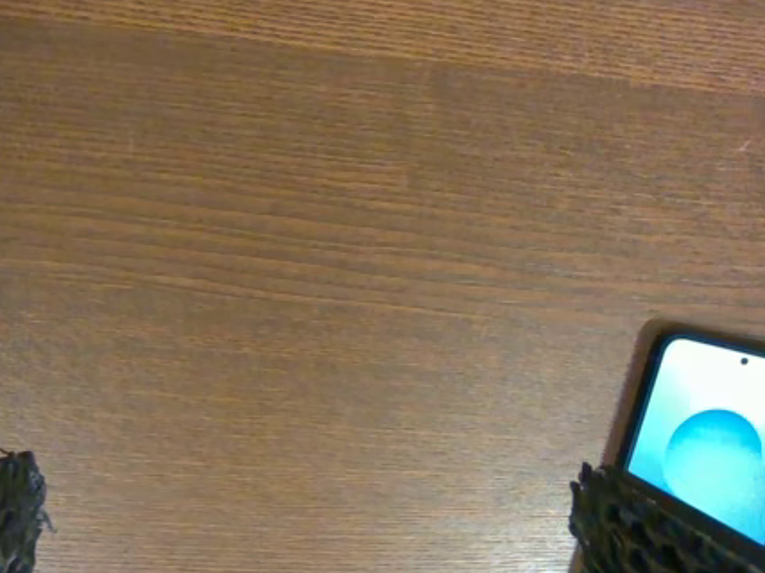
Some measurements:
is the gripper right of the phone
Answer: no
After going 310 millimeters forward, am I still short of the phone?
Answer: no
